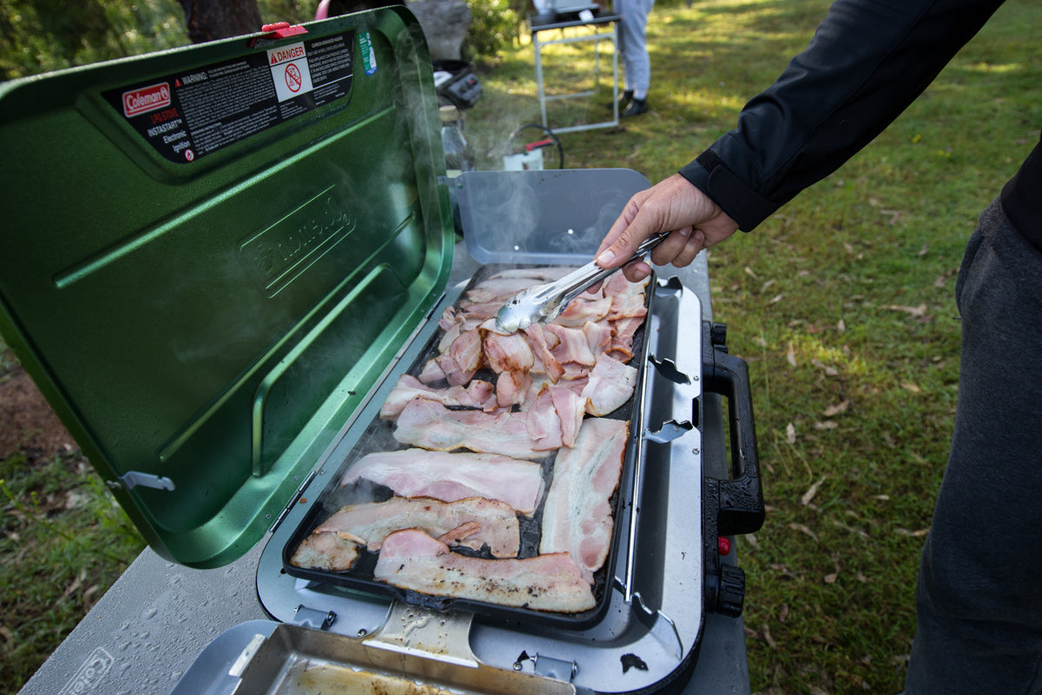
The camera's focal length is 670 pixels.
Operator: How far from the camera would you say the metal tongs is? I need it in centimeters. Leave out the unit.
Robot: 75.1
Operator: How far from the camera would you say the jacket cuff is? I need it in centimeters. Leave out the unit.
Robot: 68.0
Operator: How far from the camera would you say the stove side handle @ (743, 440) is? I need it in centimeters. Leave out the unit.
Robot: 66.5
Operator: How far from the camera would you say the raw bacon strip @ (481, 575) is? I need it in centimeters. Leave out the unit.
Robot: 53.5
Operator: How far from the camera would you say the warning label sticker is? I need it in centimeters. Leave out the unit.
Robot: 55.8
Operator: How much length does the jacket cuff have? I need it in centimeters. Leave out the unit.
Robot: 9.5
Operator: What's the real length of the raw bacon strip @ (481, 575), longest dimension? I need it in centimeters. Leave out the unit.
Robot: 17.1
